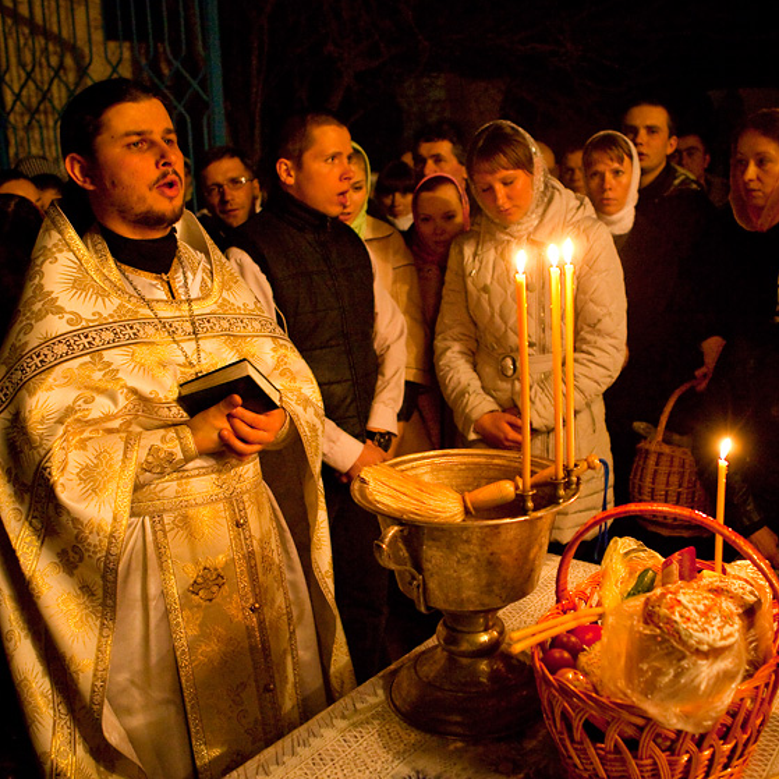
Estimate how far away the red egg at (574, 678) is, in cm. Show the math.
Edge pixels: (557, 671), (594, 691)
Real span ≈ 6.2 cm
Apparent span = √((594 - 557)² + (691 - 671)²) = 42 px
Focal length ≈ 800 px
Depth = focal length · real span / apparent span = 800 · 6.2 / 42 = 118.1 cm
